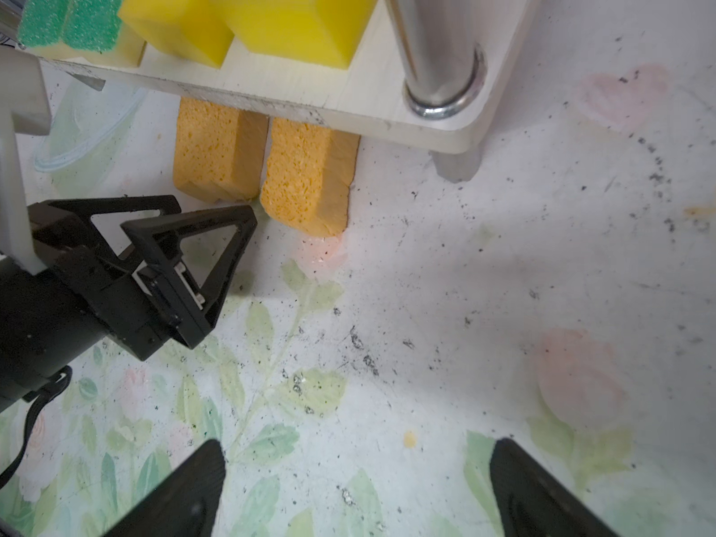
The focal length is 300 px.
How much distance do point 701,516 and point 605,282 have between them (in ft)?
0.302

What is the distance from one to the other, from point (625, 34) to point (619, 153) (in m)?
0.058

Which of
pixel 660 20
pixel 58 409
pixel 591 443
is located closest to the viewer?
pixel 591 443

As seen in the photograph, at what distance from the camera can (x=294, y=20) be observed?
0.127m

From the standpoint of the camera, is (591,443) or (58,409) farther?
(58,409)

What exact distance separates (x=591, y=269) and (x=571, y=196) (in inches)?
1.40

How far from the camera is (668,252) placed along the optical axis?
5.27 inches

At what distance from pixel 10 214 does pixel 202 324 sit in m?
0.091

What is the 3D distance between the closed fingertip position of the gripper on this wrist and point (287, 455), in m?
0.126

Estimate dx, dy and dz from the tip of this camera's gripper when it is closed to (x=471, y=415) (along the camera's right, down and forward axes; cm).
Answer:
(6.0, 1.7, 6.2)

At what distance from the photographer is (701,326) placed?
0.410ft

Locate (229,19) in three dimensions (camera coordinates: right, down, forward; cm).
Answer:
(-6.2, -11.1, 15.1)

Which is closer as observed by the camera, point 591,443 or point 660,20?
point 591,443

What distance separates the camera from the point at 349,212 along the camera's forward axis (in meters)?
0.205

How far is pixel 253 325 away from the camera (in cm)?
22.2

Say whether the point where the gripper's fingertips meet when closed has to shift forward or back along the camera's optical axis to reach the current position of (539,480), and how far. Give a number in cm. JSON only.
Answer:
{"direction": "back", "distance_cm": 2.1}

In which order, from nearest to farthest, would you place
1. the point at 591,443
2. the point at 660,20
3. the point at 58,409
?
the point at 591,443 → the point at 660,20 → the point at 58,409

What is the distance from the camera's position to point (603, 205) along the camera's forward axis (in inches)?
5.78

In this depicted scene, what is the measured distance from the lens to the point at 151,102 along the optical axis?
329 millimetres

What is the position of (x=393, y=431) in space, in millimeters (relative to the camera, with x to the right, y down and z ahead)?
(20, 88, 168)

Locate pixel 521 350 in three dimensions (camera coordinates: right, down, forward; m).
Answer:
(0.082, 0.039, 0.149)

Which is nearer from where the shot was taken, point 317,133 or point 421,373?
point 421,373

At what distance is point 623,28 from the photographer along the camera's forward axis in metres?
0.157

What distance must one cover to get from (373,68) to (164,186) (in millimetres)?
252

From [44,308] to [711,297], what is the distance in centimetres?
30.3

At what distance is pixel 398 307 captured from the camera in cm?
17.9

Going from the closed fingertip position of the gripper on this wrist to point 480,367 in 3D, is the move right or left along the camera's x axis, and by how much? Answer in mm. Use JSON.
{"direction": "right", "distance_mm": 66}
